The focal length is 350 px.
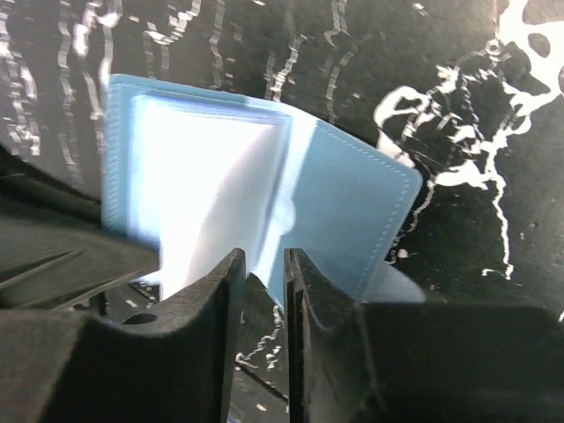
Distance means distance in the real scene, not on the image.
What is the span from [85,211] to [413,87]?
6.10 inches

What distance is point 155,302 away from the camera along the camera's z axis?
0.973 feet

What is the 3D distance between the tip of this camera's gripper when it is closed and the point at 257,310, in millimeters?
93

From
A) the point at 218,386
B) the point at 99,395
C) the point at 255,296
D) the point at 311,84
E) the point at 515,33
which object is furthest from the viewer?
the point at 255,296

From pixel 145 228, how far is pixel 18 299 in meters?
0.062

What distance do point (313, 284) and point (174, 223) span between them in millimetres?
83

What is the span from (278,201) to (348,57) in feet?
0.242

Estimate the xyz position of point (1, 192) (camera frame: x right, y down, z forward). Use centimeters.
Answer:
(-11.6, -0.9, 14.1)

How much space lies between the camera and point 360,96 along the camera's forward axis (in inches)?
5.88

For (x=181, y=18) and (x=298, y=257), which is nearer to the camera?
(x=298, y=257)

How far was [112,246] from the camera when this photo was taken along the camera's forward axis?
0.508 ft

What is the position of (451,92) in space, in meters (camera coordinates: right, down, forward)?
(0.065, -0.047, 0.131)

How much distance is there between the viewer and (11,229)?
0.136m

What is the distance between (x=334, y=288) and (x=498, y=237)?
0.281ft

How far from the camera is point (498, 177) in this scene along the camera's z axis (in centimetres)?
13.3

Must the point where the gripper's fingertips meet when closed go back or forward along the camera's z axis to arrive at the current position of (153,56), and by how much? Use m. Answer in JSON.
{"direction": "forward", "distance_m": 0.053}

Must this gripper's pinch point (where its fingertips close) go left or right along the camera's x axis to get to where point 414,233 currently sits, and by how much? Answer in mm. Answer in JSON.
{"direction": "right", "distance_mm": 68}

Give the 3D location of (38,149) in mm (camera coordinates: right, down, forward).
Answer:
(-221, -59, 310)

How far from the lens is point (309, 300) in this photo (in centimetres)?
8.7

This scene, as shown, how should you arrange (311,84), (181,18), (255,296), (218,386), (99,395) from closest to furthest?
(99,395), (218,386), (311,84), (181,18), (255,296)

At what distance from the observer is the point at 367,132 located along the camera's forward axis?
15.3cm

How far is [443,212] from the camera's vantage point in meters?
0.148

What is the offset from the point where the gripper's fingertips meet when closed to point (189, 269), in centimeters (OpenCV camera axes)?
(-3.7, 1.0, 1.9)

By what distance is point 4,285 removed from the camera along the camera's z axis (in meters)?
0.139

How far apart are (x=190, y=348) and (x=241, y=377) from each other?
0.230 metres

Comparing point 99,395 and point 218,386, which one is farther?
point 218,386

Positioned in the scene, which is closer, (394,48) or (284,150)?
(394,48)
